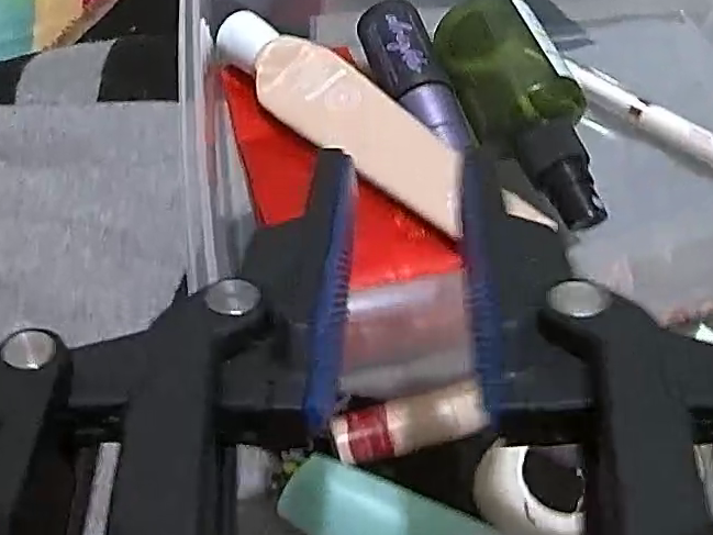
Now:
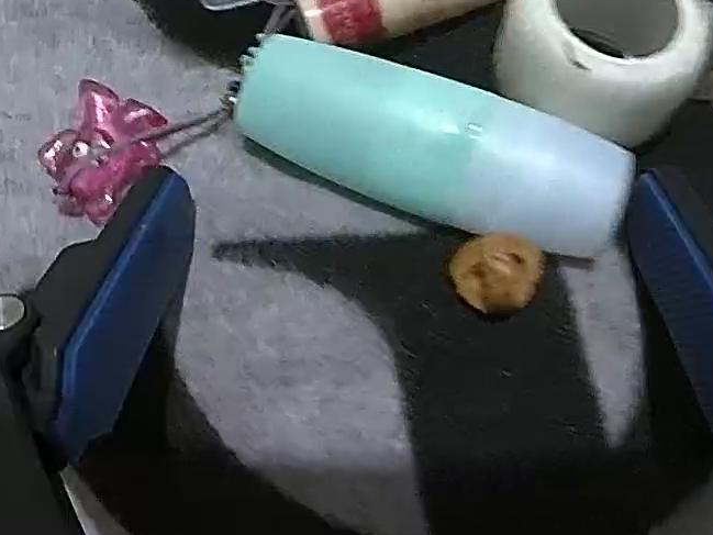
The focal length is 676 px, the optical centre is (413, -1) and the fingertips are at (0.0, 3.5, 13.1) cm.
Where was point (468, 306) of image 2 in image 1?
out of view
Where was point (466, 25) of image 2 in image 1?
[456, 445]
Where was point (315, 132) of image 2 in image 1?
[338, 531]
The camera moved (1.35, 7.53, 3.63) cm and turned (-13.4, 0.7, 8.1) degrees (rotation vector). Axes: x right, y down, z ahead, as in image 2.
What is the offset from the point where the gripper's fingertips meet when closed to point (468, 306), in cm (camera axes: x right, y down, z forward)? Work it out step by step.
In image 1: out of view, so can't triangulate
Depth ~ 10.8 cm
Right of the camera ~ 1.0 cm
Down from the camera ~ 5.3 cm
Offset = (right, down, depth) - fingertips = (1.0, 5.3, 10.8) - (0.0, 3.5, 13.1) = (1.0, 1.8, -2.3) cm
If I closed now, would that point be between the fingertips? maybe
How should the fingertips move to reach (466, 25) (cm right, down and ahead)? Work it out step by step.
In image 1: (456, 445)
Lens distortion: too large to triangulate
Depth ~ 14.6 cm
Right of the camera = (x - centre x) * depth / focal length = (466 - 413) * 14.6 / 676 = 1.1 cm
Down from the camera = (y - centre y) * depth / focal length = (25 - (-1)) * 14.6 / 676 = 0.6 cm
Offset = (right, down, depth) - fingertips = (1.1, 0.6, 14.6) - (0.0, 3.5, 13.1) = (1.1, -2.9, 1.5) cm
If I closed now, would that point be between the fingertips? no
